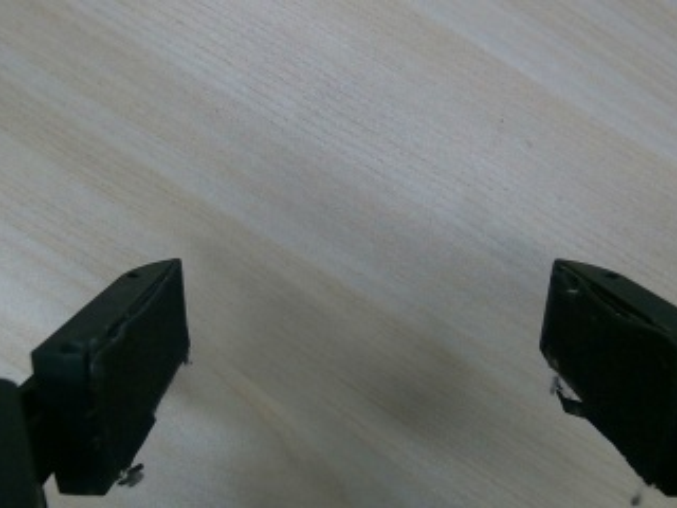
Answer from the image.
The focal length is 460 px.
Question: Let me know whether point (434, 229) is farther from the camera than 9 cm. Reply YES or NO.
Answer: YES.

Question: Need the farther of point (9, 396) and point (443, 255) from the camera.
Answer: Point (443, 255).

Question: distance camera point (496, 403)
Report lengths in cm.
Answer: 12.5 cm.

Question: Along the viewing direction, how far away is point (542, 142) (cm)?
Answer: 13.5 cm.

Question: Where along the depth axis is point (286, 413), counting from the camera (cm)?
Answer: 12.0 cm.

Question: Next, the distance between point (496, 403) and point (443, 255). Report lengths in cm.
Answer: 4.2 cm.

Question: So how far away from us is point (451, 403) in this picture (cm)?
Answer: 12.4 cm.

